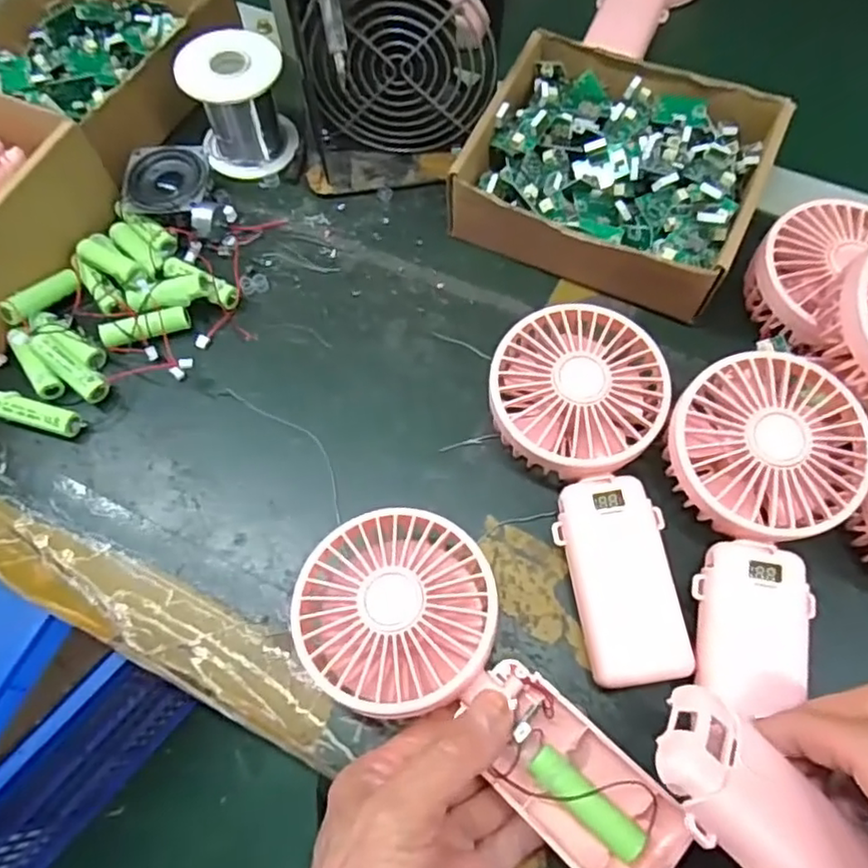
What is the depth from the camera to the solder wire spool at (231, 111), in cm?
42.2
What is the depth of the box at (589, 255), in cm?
40.2
